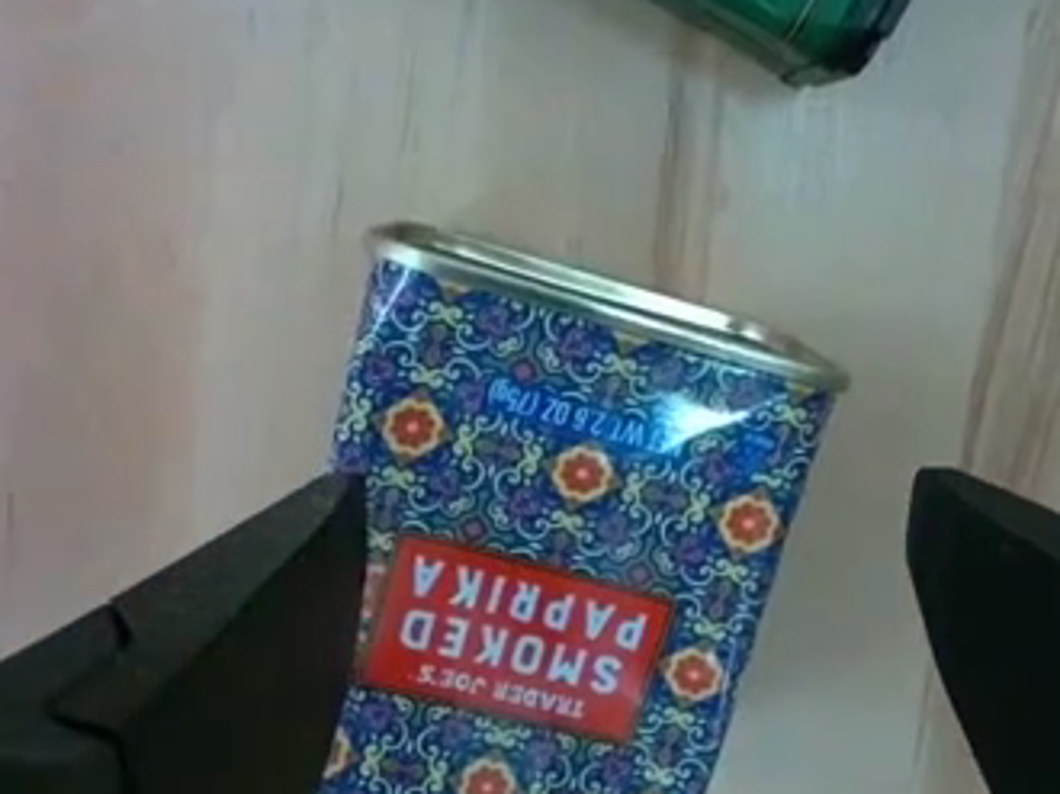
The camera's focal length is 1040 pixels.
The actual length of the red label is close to 3.3 cm.
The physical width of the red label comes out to 1.9 cm.
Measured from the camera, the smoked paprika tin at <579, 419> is 11.9 cm away.
